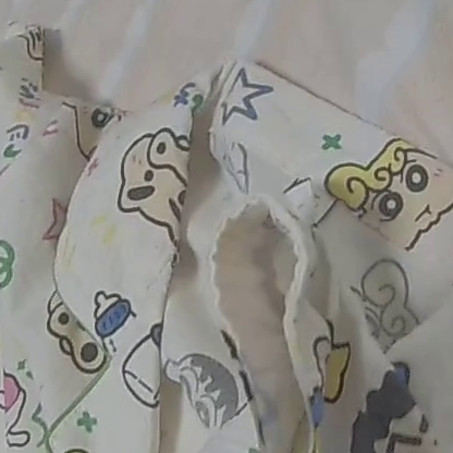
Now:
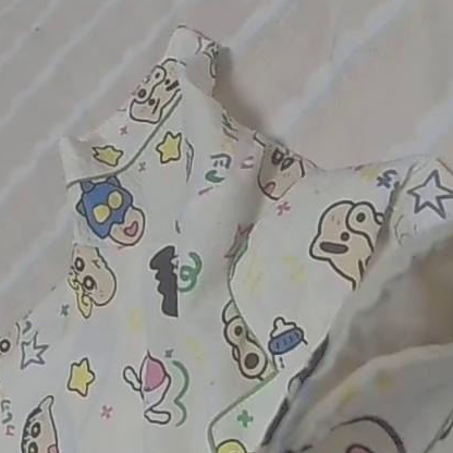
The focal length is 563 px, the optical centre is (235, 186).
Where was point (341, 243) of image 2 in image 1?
[146, 184]
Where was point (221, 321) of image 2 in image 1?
[46, 312]
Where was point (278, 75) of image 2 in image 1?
[101, 37]
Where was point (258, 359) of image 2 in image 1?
[94, 349]
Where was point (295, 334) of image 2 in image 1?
[121, 308]
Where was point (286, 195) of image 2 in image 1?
[97, 152]
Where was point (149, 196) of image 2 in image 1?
[0, 202]
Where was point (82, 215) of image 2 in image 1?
out of view
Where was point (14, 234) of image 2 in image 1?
out of view
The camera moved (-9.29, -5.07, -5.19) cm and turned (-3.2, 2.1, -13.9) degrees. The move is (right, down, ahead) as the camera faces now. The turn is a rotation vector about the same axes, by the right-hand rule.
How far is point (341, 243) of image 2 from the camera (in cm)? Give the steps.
Same point in image 1: (146, 184)
Lens distortion: small
Without the rotation = (146, 184) rotated by (3.2, -2.1, 13.9) degrees = (132, 129)
Parallax in x = 132 - 341 = -209 px
Pixels from centre = 132 - 235 = -103 px
Depth = (focal length · move right - pixels from centre · move ahead) / parallax = (563 · (-9.29) - (-103) · (-5.19)) / (-209) = (-5230.27 - 534.57) / (-209) = -5764.84 / (-209) = 27.6 cm
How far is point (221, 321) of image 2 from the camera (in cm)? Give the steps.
Same point in image 1: (46, 312)
Lens distortion: too large to triangulate
Depth by eye ≈ 28.6 cm
